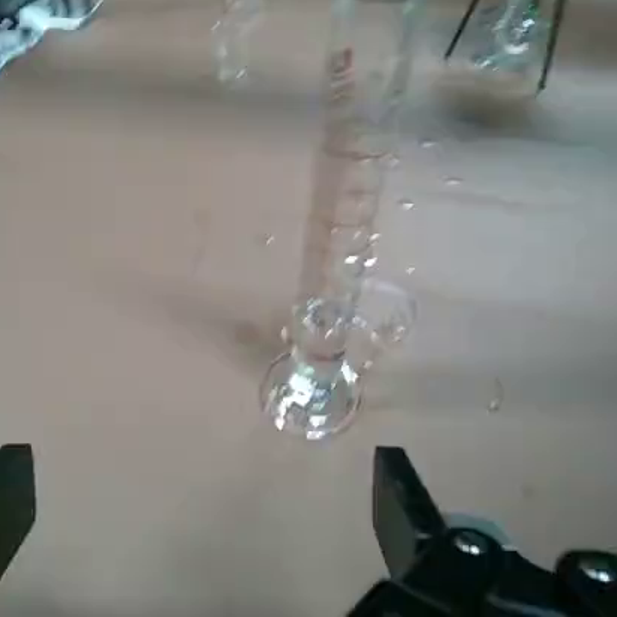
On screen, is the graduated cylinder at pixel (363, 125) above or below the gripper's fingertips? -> Above
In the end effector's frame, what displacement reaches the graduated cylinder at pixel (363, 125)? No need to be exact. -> Right: 5 cm, up: 10 cm and forward: 8 cm
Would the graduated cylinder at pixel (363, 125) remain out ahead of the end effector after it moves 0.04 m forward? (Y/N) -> Y
